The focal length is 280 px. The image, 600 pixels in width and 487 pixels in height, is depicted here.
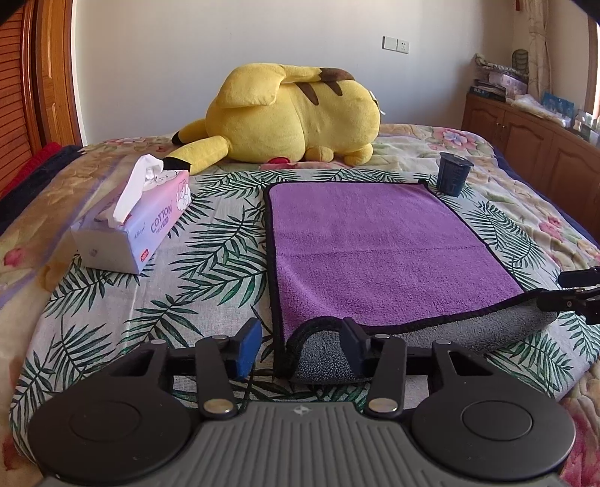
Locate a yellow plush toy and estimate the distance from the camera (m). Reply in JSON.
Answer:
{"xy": [292, 116], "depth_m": 0.508}

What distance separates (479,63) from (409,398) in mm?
2027

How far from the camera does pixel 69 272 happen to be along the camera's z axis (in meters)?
0.24

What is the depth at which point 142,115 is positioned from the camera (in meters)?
1.25

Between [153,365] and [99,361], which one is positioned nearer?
[153,365]

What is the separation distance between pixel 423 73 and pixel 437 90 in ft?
0.49

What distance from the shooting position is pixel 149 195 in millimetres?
267

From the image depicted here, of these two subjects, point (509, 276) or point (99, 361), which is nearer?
point (99, 361)

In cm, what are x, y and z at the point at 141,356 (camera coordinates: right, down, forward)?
(-5.6, 3.4, 8.1)

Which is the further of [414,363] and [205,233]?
[205,233]

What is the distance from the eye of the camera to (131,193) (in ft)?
0.77

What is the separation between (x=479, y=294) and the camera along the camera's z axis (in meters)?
0.24

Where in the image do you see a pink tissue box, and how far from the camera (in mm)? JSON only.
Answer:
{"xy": [131, 224], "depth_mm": 224}

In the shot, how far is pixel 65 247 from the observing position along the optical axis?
284 mm

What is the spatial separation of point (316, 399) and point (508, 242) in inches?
14.34

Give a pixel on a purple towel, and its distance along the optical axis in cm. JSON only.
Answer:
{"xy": [379, 247], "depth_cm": 29.6}

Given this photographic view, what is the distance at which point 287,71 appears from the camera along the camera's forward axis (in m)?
0.48

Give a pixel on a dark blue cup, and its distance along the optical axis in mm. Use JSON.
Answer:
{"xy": [453, 174], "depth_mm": 419}

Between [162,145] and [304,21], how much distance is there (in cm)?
111.3

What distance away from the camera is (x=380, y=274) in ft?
0.85

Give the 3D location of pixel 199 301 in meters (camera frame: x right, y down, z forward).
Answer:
(-0.087, 0.035, 0.221)
